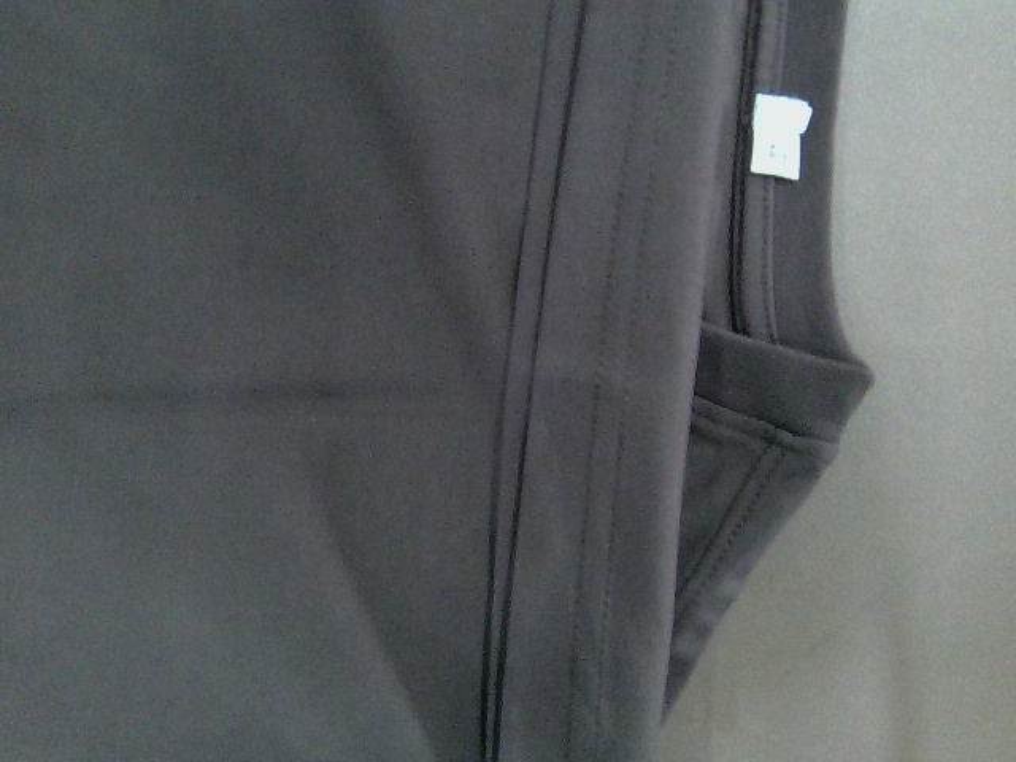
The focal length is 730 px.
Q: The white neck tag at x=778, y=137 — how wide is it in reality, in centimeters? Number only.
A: 1.2
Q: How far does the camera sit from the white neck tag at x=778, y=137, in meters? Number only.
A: 0.173
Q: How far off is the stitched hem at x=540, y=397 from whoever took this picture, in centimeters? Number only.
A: 16.9
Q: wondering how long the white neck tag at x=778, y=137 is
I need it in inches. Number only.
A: 0.8
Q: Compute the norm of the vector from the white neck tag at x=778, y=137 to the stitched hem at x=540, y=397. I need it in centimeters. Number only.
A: 8.3
